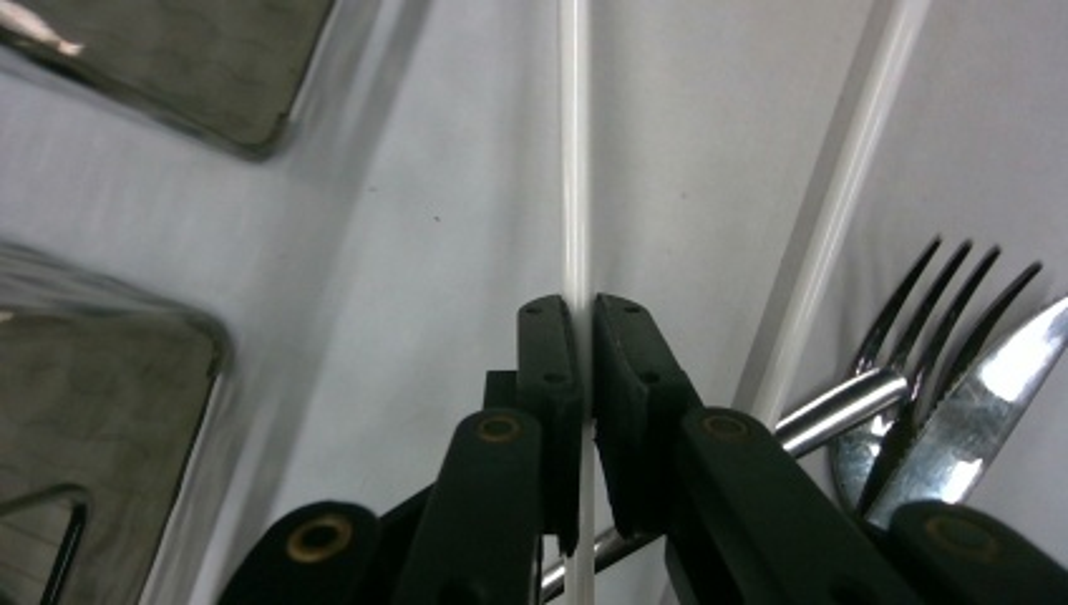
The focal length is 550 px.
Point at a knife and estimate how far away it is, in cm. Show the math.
Location: (973, 422)
Opposite edges: (947, 396), (1006, 436)
Apparent size = √((1006 - 947)² + (436 - 396)²) = 71 px
Physical size ≈ 1.6 cm
Depth = focal length · physical size / apparent size = 550 · 1.6 / 71 = 12.4 cm
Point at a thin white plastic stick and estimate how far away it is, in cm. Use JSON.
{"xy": [809, 283], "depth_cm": 12.8}
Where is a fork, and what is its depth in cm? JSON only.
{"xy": [870, 449], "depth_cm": 12.3}
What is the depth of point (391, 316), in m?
0.139
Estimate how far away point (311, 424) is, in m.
0.141
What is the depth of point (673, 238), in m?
0.132
